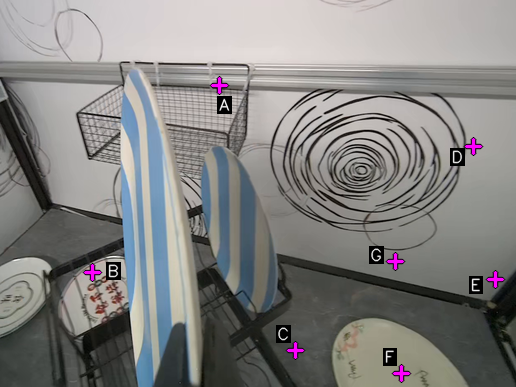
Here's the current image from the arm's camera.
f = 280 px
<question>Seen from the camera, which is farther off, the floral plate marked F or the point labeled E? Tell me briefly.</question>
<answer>The point labeled E, it's more distant.</answer>
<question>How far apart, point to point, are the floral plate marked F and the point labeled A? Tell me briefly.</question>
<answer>22.0 in or so.</answer>
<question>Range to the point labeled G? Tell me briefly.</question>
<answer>It's 27.7 in away.</answer>
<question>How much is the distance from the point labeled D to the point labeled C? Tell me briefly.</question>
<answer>Just about 17.4 in.</answer>
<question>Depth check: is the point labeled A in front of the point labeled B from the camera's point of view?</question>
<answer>Yep.</answer>
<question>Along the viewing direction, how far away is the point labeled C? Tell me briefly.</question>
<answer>Maybe 22.3 in.</answer>
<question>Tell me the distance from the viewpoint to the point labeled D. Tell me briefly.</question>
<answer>Depth: 21.3 in.</answer>
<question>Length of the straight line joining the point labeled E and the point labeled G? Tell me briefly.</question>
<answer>About 6.5 in.</answer>
